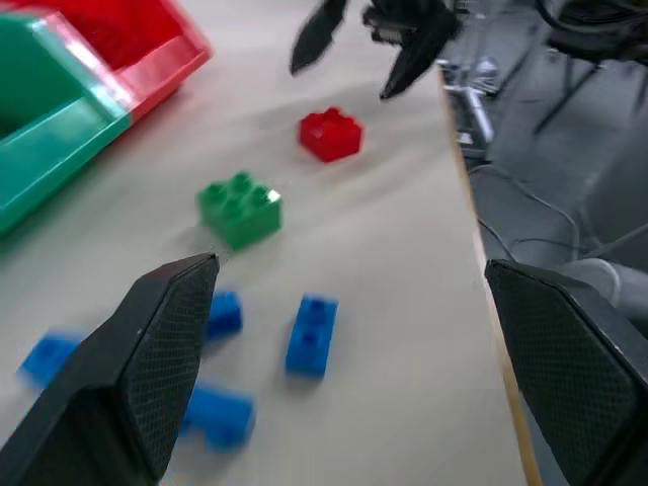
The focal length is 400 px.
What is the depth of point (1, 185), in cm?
17.8
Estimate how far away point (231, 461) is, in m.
0.124
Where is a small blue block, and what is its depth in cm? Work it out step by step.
Position in the image: (307, 356)
Edges: (291, 332), (330, 339)
Size in the image = √((330 − 291)² + (339 − 332)²) = 40 px
True size ≈ 1.6 cm
Depth = focal length × true size ÷ size in the image = 400 × 1.6 ÷ 40 = 16.0 cm
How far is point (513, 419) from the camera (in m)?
0.141
